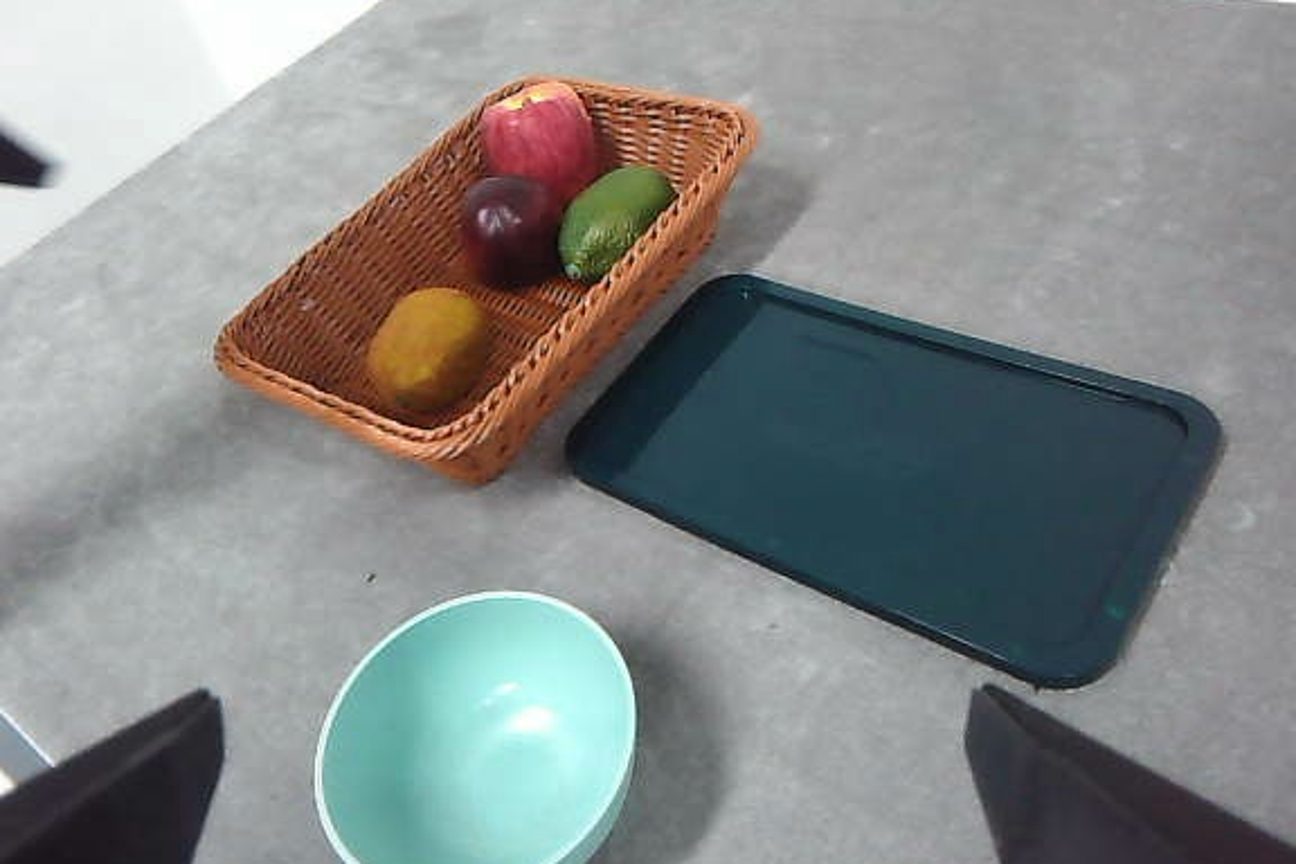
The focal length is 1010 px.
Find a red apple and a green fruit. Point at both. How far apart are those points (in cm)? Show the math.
Red apple: pixel (538, 136), depth ≈ 59.4 cm
Green fruit: pixel (617, 208), depth ≈ 55.2 cm
Gap across the image ≈ 6.9 cm
Depth gap = 59.4 − 55.2 = 4.2 cm
Straight-line distance = √(gap across the image² + depth gap²) = √(6.9² + 4.2²) = 8.1 cm
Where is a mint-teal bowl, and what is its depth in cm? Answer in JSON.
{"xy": [478, 739], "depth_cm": 41.6}
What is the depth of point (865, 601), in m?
0.42
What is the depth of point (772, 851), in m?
0.37
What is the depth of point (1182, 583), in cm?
40.3
